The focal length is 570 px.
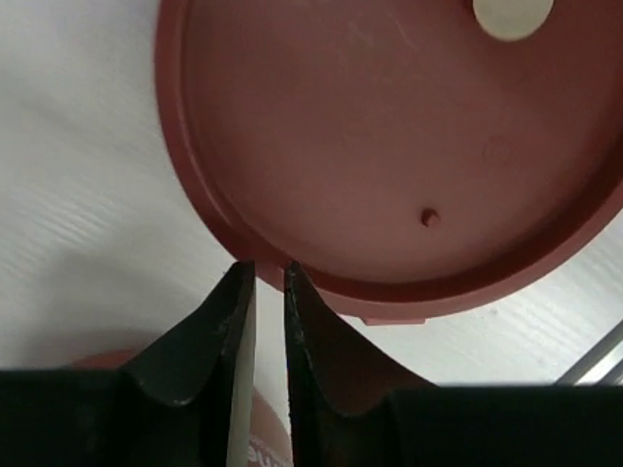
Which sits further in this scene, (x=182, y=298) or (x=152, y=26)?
(x=182, y=298)

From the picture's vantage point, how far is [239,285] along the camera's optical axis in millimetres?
124

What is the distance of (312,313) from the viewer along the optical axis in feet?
0.352

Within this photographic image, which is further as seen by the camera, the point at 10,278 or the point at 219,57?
the point at 10,278

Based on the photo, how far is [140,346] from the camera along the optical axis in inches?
9.79

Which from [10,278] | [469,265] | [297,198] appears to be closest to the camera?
[297,198]

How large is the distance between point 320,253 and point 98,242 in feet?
0.340

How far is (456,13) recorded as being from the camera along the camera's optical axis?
149mm

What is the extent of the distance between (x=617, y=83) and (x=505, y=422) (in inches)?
6.40

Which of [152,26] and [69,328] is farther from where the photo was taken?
[69,328]

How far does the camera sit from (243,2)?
0.138 metres

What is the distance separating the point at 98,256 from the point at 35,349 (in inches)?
2.16

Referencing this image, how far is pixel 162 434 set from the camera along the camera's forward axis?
4.6 cm

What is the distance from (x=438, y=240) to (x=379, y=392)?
0.360 feet

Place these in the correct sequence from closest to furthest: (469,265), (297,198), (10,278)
(297,198) < (469,265) < (10,278)

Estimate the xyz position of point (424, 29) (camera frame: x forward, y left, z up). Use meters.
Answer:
(0.150, -0.030, 0.054)

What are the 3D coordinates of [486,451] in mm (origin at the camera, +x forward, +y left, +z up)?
(33, -10, -12)

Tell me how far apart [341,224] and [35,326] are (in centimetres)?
14.9

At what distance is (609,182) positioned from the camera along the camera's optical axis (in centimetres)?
17.8

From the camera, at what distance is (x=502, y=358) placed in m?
0.287

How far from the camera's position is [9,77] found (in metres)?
0.191

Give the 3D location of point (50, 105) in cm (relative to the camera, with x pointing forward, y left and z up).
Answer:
(19.7, 9.5, 4.7)

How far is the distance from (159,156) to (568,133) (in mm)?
140
